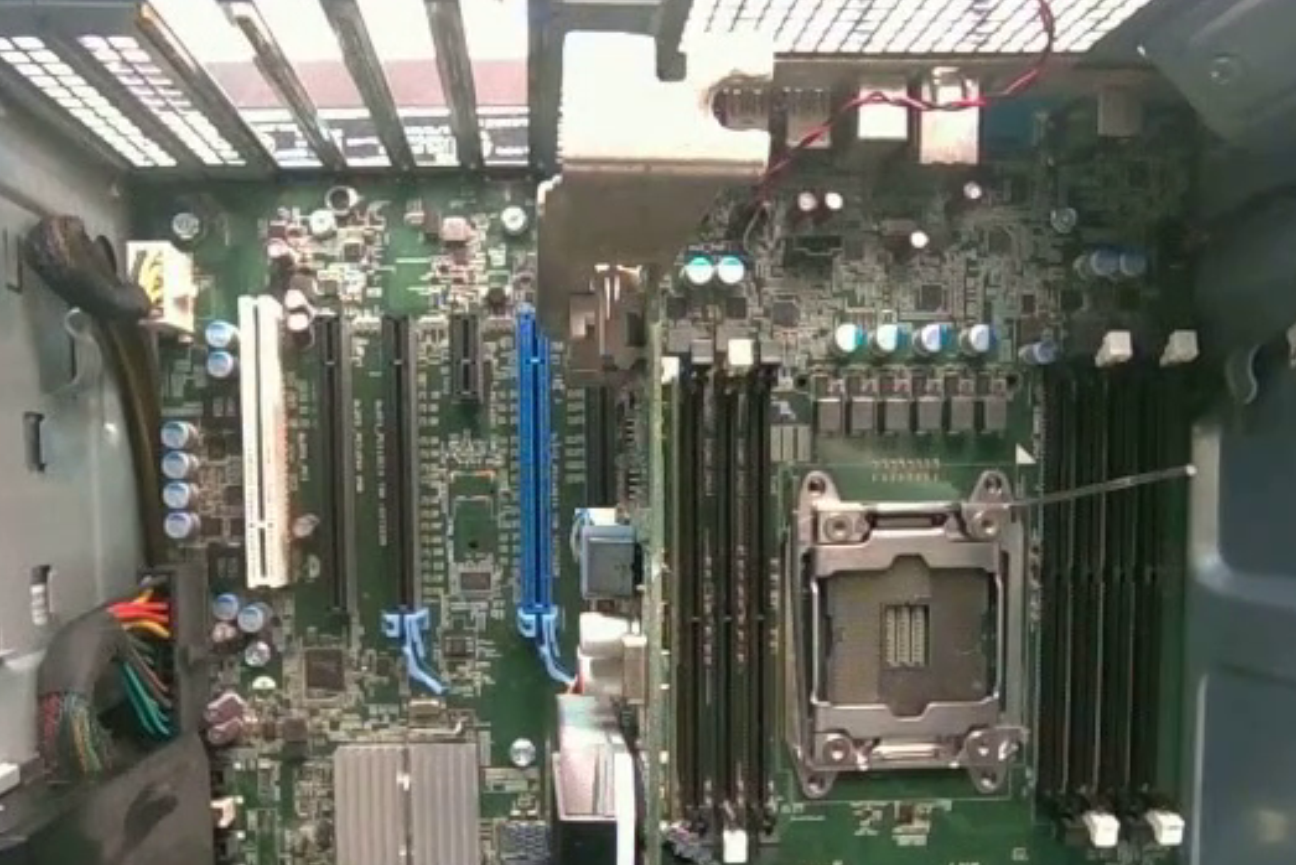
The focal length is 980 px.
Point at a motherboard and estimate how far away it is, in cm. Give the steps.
Pixel: (910, 722)
Opposite edges: (209, 579), (1178, 559)
Size in pixels = √((1178 − 209)² + (579 − 559)²) = 969 px
Actual size ≈ 30.5 cm
Depth = focal length × actual size ÷ size in pixels = 980 × 30.5 ÷ 969 = 30.8 cm
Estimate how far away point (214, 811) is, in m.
0.302
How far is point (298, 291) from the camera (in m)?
0.292
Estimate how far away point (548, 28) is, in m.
0.202
